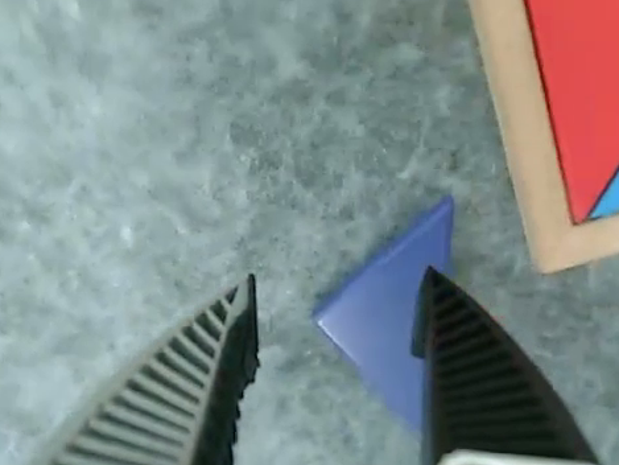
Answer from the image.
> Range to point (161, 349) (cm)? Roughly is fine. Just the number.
10
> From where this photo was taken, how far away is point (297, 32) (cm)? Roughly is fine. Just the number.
13
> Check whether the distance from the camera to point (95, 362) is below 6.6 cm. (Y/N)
N
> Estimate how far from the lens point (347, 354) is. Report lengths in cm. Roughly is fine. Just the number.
15
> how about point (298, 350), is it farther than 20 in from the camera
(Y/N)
N
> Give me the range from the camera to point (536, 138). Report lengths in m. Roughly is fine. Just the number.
0.14
